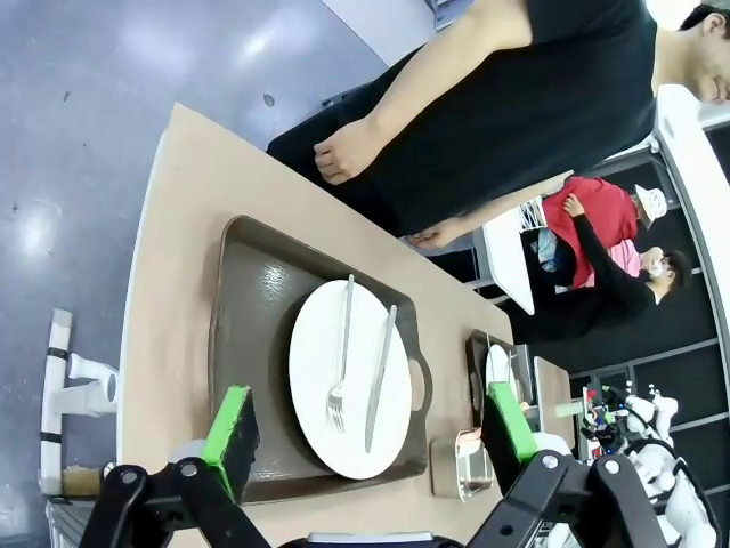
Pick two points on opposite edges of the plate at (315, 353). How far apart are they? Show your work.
True span ≈ 25.3 cm
Edge pixels: (336, 280), (363, 479)
Apparent span = √((363 − 336)² + (479 − 280)²) = 201 px
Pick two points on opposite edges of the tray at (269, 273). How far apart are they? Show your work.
True span ≈ 29.2 cm
Edge pixels: (306, 246), (332, 492)
Apparent span = √((332 − 306)² + (492 − 246)²) = 247 px
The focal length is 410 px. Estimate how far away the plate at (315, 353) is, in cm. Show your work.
Depth = focal length × true span / apparent span = 410 × 25.3 / 201 = 51.6 cm
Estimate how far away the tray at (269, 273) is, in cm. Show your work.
Depth = focal length × true span / apparent span = 410 × 29.2 / 247 = 48.5 cm
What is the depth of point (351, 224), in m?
0.643
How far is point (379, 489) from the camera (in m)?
0.528
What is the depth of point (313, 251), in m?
0.500
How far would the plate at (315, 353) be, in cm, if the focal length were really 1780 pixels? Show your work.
Depth = focal length × true span / apparent span = 1780 × 25.3 / 201 = 224.0 cm
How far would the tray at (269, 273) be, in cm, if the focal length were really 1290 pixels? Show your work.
Depth = focal length × true span / apparent span = 1290 × 29.2 / 247 = 152.5 cm
